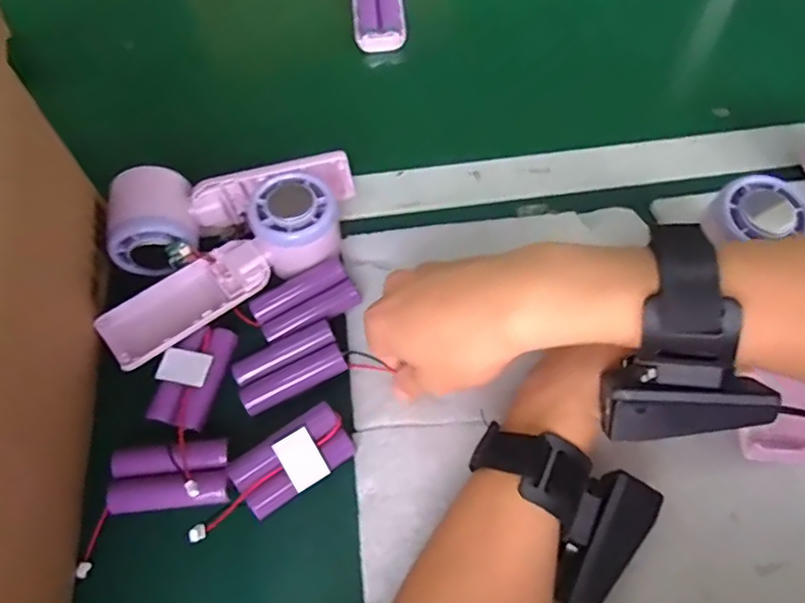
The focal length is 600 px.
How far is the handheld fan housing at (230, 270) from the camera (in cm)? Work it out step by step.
Opposite edges: (97, 332), (334, 196)
Real size ≈ 17.7 cm
Size in pixels = sqrt((334 - 97)^2 + (332 - 196)^2) = 273 px
Depth = focal length * real size / size in pixels = 600 * 17.7 / 273 = 38.9 cm
